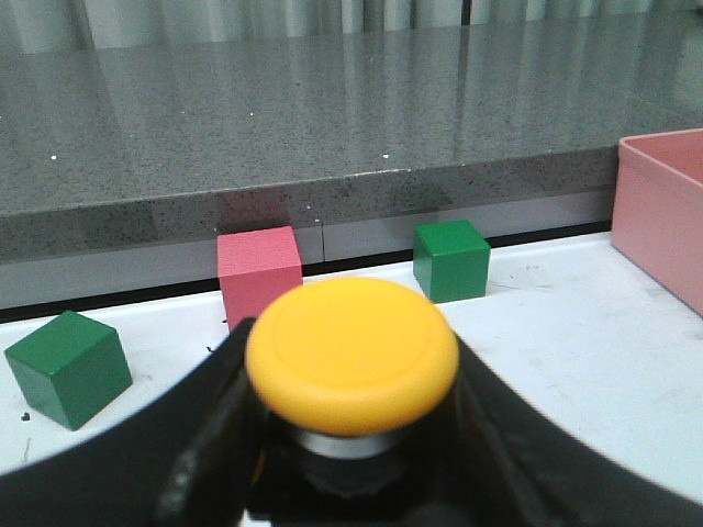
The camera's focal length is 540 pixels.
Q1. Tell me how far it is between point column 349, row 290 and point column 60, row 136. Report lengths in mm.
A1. 533 millimetres.

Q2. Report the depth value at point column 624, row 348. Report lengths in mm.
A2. 390 millimetres.

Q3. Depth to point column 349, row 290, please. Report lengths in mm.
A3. 108 millimetres.

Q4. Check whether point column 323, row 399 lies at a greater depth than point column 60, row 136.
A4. No.

